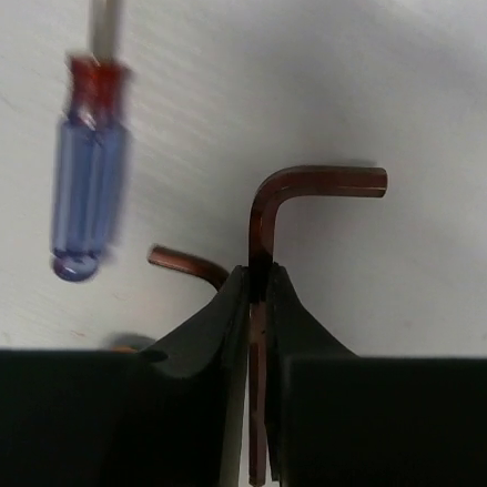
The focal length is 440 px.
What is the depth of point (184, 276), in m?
0.160
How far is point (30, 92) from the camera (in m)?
0.130
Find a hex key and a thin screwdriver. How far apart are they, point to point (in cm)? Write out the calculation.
Hex key: pixel (305, 181), depth ≈ 13.4 cm
Thin screwdriver: pixel (93, 137), depth ≈ 13.1 cm
Offset across the image ≈ 6.6 cm
Depth offset = 13.4 − 13.1 = 0.3 cm
Straight-line distance = √(offset across the image² + depth offset²) = √(6.6² + 0.3²) = 6.6 cm
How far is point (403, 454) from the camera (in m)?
0.030
